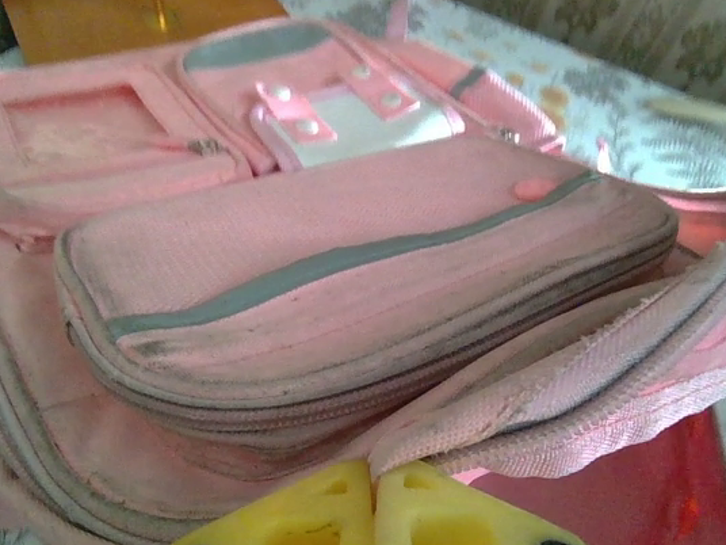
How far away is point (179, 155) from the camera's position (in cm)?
27.2

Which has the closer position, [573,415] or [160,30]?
[573,415]

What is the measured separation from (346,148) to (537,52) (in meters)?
0.341

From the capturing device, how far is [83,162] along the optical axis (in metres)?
0.258

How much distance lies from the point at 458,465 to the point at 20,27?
47.0 cm

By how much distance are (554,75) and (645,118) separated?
0.094 metres

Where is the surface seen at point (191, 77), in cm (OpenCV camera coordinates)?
(-10.3, -11.7, 32.0)

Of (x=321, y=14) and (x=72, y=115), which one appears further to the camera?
(x=321, y=14)

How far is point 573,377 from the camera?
99mm

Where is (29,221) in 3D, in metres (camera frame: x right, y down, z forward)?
(-0.141, -0.021, 0.222)

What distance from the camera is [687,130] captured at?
19.58 inches

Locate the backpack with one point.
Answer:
[333, 278]

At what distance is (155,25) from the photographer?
43.2 centimetres

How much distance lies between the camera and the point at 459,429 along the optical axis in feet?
0.289

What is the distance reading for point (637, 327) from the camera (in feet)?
0.358

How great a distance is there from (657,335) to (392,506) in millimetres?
72

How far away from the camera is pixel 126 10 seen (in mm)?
437
